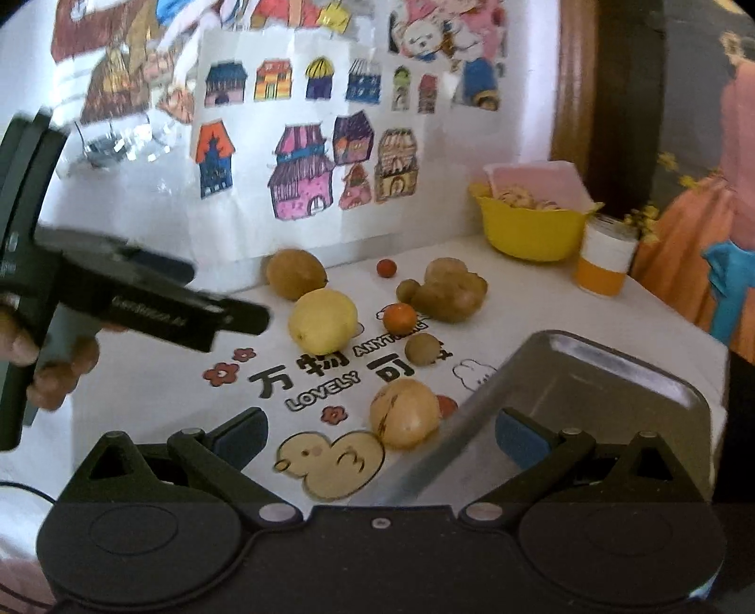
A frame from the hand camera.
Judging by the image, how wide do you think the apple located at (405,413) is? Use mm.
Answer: For the apple located at (405,413), the width is 46 millimetres.
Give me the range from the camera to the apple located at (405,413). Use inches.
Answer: The distance from the camera to the apple located at (405,413) is 8.4 inches.
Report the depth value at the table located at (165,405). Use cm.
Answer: Along the camera's viewing axis, the table located at (165,405) is 23.6 centimetres out.
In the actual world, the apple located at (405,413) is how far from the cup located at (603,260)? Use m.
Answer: The apple located at (405,413) and the cup located at (603,260) sit about 0.376 metres from each other.
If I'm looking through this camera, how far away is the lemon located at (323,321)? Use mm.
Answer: In this image, the depth of the lemon located at (323,321) is roughly 280 millimetres.
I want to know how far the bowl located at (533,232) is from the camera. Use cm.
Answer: From the viewpoint of this photo, the bowl located at (533,232) is 45.6 centimetres away.
